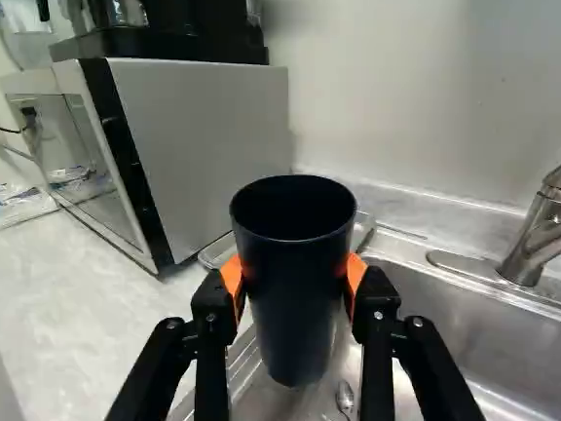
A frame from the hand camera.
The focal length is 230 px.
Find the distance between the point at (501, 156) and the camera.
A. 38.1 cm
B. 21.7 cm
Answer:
A
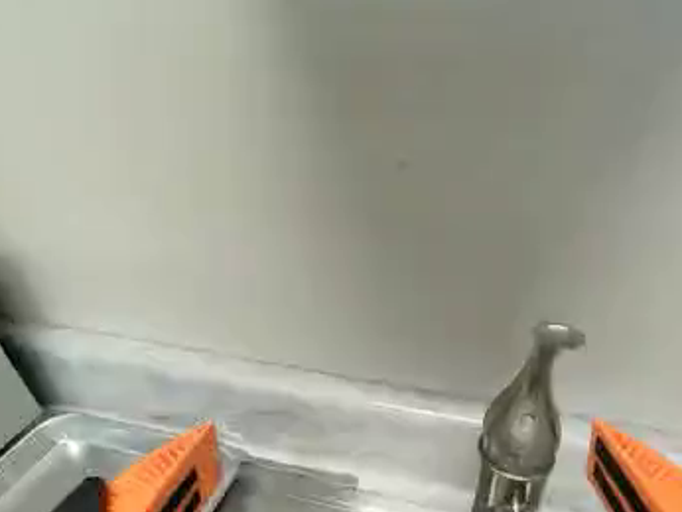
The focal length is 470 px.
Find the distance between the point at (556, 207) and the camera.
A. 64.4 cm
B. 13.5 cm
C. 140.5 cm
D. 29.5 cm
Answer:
D
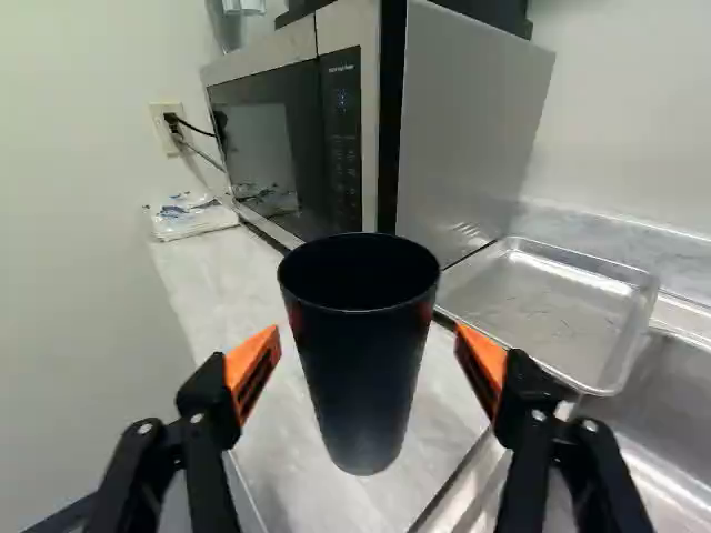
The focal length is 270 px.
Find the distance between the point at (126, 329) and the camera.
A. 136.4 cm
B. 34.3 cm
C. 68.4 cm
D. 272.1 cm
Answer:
C
